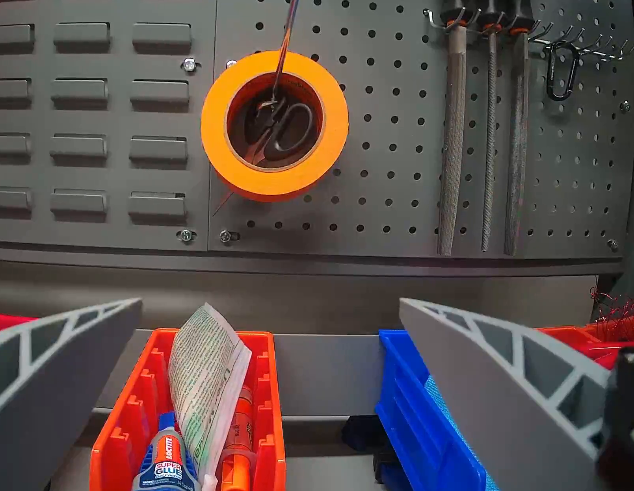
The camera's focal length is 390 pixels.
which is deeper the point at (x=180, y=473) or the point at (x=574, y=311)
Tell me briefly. The point at (x=574, y=311) is deeper.
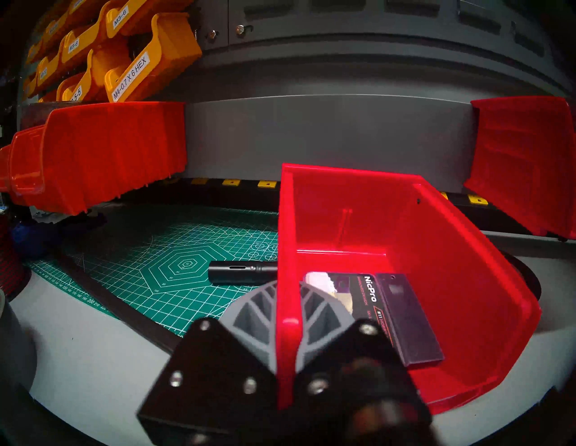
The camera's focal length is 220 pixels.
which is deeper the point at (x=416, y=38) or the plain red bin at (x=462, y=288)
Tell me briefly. The point at (x=416, y=38) is deeper.
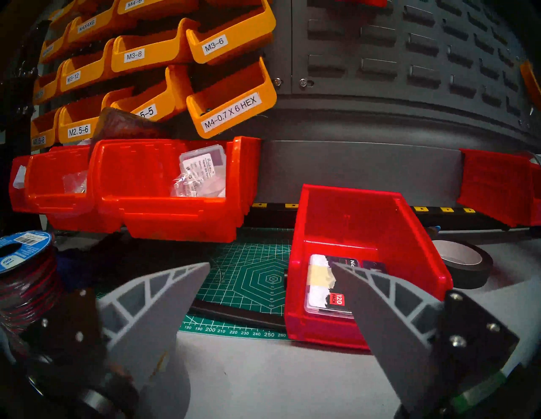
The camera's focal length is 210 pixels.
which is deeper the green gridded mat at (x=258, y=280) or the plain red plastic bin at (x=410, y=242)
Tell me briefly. The green gridded mat is deeper.
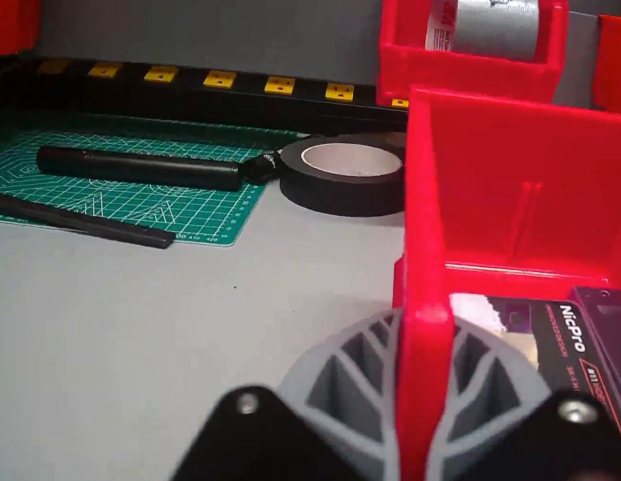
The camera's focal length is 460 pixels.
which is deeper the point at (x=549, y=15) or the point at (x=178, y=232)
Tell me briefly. The point at (x=178, y=232) is deeper.
